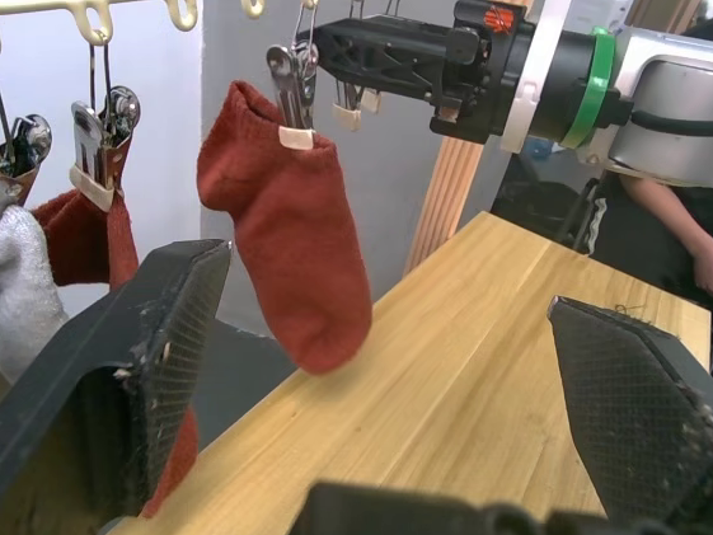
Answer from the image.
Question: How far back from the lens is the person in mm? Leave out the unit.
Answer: 956

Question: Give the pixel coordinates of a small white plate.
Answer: No small white plate in view.

